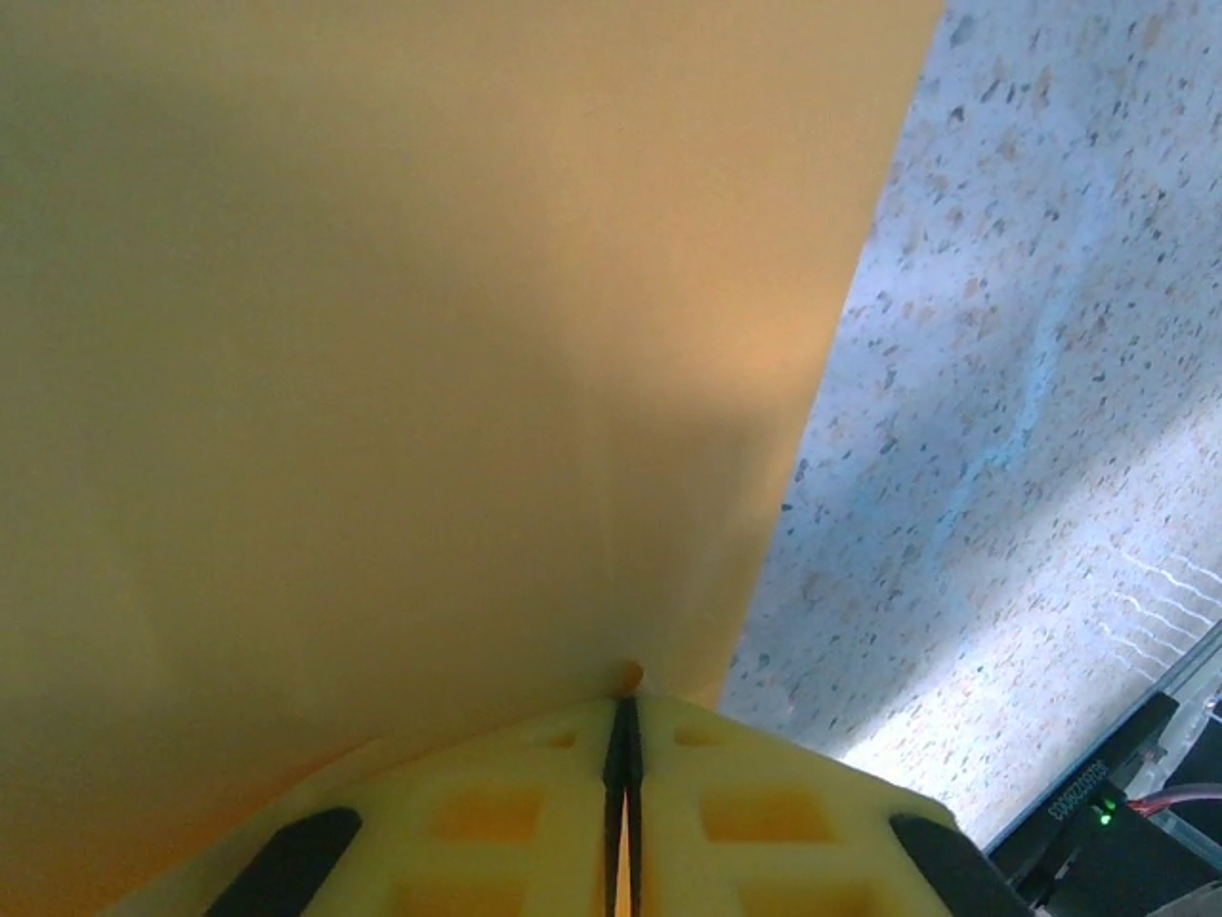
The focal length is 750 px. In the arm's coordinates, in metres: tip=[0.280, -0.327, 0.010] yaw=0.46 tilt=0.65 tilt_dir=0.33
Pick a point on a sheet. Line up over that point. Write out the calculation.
Sheet: at (382, 344)
Spot straight below the gripper: (617, 726)
Offset right in the image ≈ -0.021 m
Offset up in the image ≈ 0.057 m
Image right, in the arm's axes = (cos(yaw), sin(yaw)) = (cos(0.46), sin(0.46)) = (0.896, 0.444)
Image up, in the arm's axes = (-sin(yaw), cos(yaw)) = (-0.444, 0.896)
Move = offset right × image right + offset up × image up = -0.021 × (0.896, 0.444) + 0.057 × (-0.444, 0.896) = (-0.044, 0.042) m
Target = tip + move = (0.280, -0.327) + (-0.044, 0.042) = (0.236, -0.285) m
Distance to move = √((-0.044)² + 0.042²) = 0.061 m
Lined up already (within 0.02 m)? 0.061 ≥ 0.02, so no
